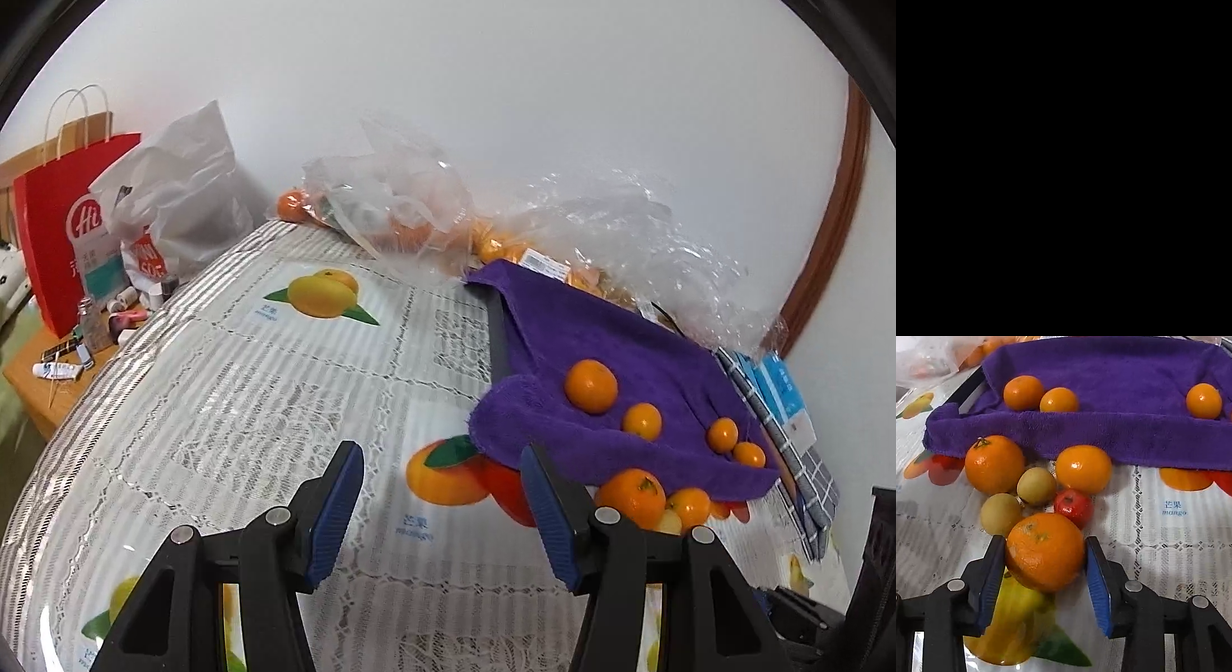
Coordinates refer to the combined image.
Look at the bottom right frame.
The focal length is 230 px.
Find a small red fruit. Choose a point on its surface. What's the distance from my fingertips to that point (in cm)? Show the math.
Where the fingertips would meet: pixel (1047, 546), depth ~ 12.9 cm
Small red fruit: pixel (1074, 507), depth ~ 12.6 cm
Ahead = object depth - fingertip depth = 12.6 - 12.9 = -0.3 cm
Right of the fingertips ~ 1.5 cm
Down from the fingertips ~ -2.4 cm
Straight-line distance = sqrt(ahead**2 + right**2 + down**2) = sqrt((-0.3)**2 + 1.5**2 + (-2.4)**2) = 2.8 cm
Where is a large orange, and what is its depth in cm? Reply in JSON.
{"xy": [1045, 551], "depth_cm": 9.7}
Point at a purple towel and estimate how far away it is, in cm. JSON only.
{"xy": [1115, 439], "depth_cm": 14.6}
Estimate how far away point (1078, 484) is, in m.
0.138
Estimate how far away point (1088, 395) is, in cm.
22.0
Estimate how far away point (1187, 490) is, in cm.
13.5
